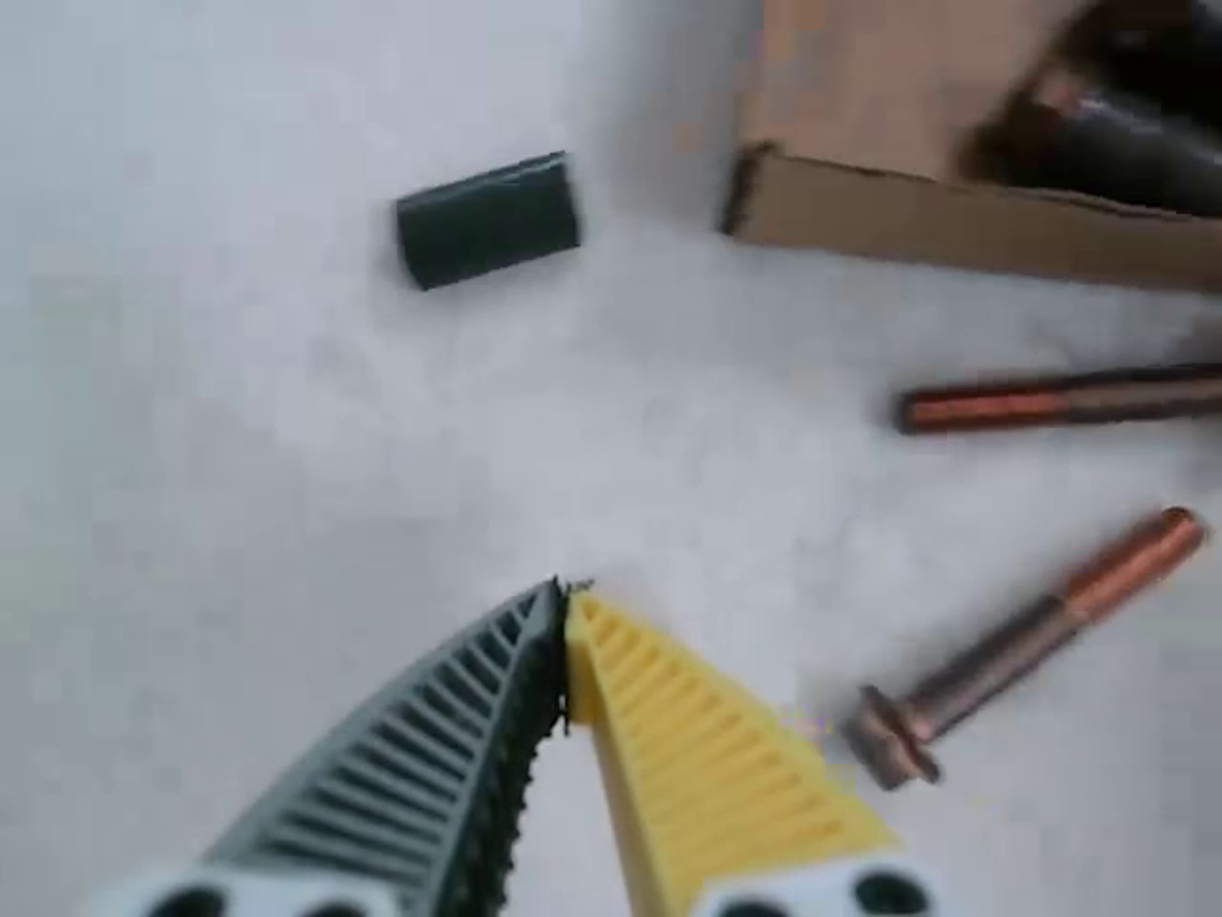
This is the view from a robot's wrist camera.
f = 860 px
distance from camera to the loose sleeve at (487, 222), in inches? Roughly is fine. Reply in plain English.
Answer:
Looking through the camera, the loose sleeve at (487, 222) is about 6 inches away.
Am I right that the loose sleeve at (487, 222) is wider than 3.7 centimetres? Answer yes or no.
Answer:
No
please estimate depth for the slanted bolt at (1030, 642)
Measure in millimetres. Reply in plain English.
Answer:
From the lens, the slanted bolt at (1030, 642) is about 153 millimetres away.
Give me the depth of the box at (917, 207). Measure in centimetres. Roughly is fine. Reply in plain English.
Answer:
From where the picture was taken, the box at (917, 207) is about 14 centimetres away.
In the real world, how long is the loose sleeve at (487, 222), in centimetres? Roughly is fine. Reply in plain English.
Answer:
The estimated length of the loose sleeve at (487, 222) is 3 centimetres.
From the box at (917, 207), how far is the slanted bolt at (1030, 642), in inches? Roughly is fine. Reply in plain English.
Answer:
The 3D distance between the box at (917, 207) and the slanted bolt at (1030, 642) comes to 3 inches.
